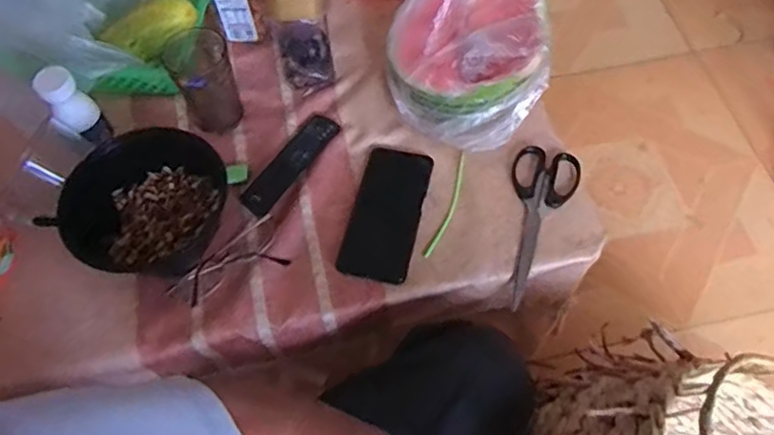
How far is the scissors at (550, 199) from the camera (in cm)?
67.1
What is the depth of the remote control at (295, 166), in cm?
70.8
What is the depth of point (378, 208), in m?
0.683
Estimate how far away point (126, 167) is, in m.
0.621
